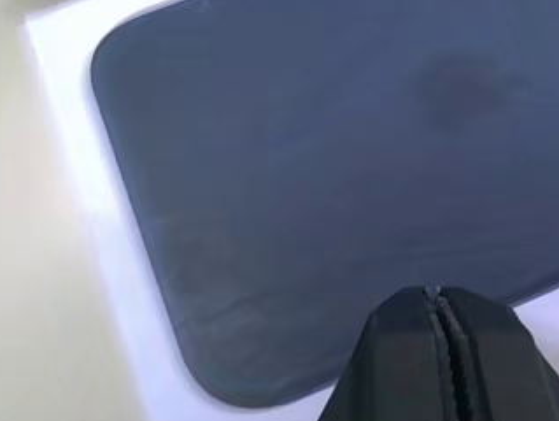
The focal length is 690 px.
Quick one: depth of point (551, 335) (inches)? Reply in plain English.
From the viewpoint of this photo, point (551, 335) is 3.7in away.
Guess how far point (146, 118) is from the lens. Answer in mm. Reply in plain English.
Looking through the camera, point (146, 118) is about 116mm away.
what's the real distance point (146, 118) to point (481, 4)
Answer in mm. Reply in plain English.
Straight-line distance, point (146, 118) to point (481, 4): 58mm.
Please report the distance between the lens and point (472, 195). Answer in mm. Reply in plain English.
From where the picture was taken, point (472, 195) is about 101mm away.
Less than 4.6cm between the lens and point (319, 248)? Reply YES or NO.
NO.
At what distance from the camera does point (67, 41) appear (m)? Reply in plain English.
From where the picture was taken, point (67, 41) is about 0.126m away.
